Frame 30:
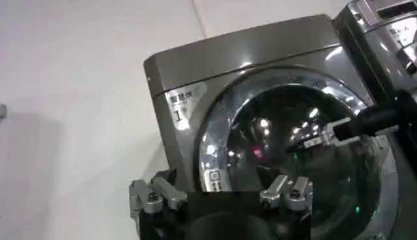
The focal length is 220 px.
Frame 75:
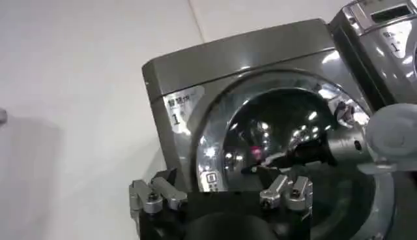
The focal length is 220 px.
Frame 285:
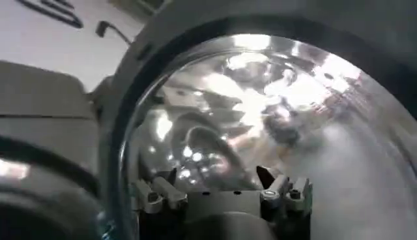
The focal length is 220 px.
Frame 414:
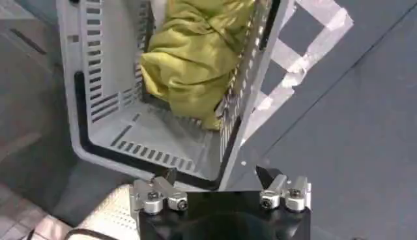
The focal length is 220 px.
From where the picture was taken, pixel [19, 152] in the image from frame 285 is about 0.4 metres away.
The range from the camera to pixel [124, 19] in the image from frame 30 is 1.8 metres.
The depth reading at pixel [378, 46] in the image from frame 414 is 0.4 metres.
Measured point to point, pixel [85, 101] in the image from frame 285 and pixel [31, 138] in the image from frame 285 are 0.2 metres apart.
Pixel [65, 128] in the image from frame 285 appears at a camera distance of 0.4 metres.
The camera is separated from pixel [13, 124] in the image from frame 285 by 0.4 metres.
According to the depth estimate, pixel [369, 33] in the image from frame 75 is 0.8 metres from the camera.
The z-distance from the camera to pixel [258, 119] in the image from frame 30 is 0.7 metres.
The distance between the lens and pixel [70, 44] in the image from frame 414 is 0.3 metres.
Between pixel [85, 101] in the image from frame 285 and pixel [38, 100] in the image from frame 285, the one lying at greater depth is pixel [85, 101] in the image from frame 285.
